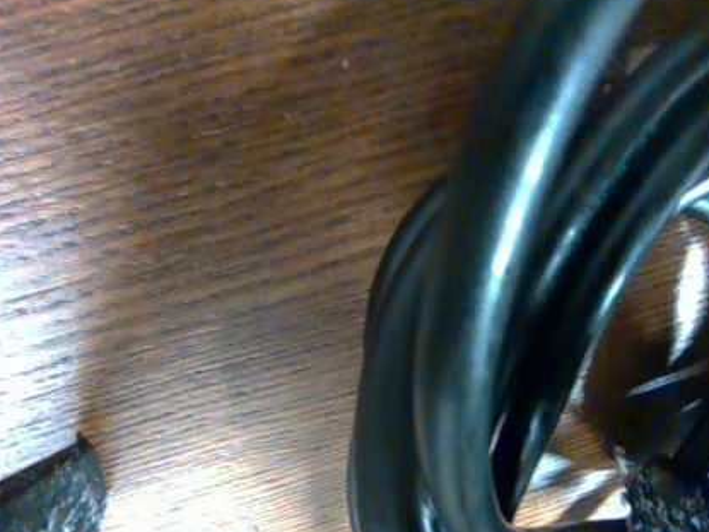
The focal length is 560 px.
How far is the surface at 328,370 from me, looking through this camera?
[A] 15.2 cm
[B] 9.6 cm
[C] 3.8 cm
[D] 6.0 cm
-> [B]
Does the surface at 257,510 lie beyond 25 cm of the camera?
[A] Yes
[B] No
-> [B]
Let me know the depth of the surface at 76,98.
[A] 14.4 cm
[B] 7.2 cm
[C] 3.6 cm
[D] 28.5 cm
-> [B]
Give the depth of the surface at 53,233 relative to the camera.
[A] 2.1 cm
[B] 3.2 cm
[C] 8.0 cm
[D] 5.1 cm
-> [C]
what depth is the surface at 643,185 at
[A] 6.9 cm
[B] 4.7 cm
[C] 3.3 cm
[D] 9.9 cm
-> [A]
